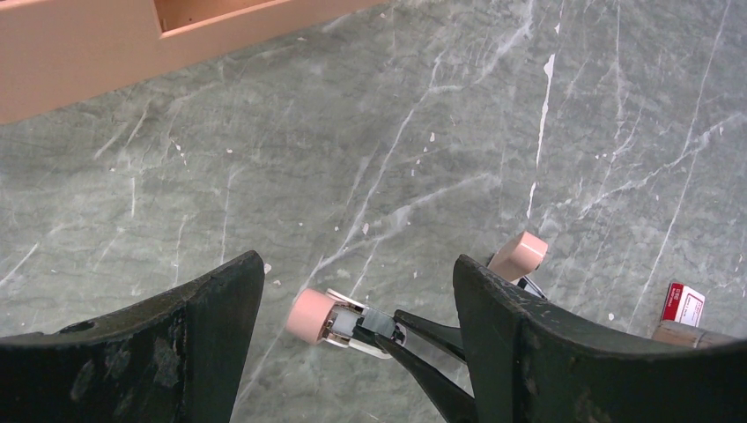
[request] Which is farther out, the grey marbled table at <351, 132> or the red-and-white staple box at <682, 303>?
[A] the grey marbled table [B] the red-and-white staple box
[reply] B
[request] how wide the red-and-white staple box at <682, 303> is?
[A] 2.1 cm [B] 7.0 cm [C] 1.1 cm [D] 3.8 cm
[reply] D
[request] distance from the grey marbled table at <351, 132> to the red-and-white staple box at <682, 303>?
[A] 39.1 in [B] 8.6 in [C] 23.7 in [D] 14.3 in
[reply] D
